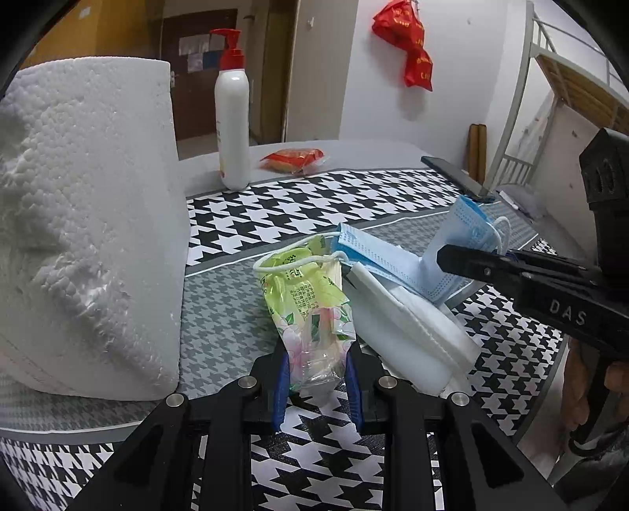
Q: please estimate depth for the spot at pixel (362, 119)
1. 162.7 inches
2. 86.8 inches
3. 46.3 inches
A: 3. 46.3 inches
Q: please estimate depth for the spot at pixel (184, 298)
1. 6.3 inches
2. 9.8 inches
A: 1. 6.3 inches
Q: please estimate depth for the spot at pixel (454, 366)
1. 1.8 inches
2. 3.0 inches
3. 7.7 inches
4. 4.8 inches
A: 4. 4.8 inches
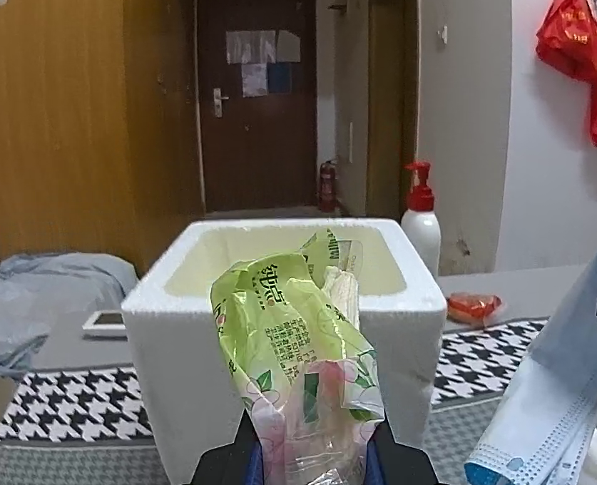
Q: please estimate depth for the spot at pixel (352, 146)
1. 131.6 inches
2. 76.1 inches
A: 1. 131.6 inches
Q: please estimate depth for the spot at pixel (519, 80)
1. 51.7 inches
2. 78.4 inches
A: 1. 51.7 inches
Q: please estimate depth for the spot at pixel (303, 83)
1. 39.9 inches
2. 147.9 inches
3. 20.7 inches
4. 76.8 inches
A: 2. 147.9 inches
